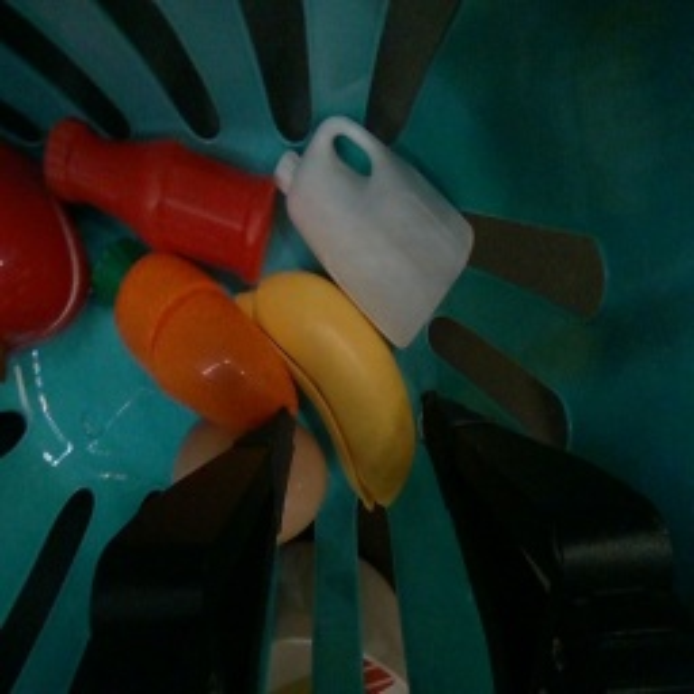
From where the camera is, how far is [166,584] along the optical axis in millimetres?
69

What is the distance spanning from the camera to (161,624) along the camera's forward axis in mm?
69

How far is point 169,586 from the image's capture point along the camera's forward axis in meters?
0.07

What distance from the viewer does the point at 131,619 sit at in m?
0.07

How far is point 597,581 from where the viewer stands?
7.1 centimetres

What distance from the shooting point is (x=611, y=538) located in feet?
0.23

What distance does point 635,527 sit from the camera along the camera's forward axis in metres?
0.07

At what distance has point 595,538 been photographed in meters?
0.07

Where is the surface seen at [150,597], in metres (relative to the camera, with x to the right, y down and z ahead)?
(-0.032, 0.030, 0.069)

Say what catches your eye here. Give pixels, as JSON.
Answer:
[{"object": "red bottle", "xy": [169, 191]}, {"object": "banana", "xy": [348, 380]}, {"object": "teal basket", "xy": [584, 123]}, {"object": "white jug", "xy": [380, 223]}]
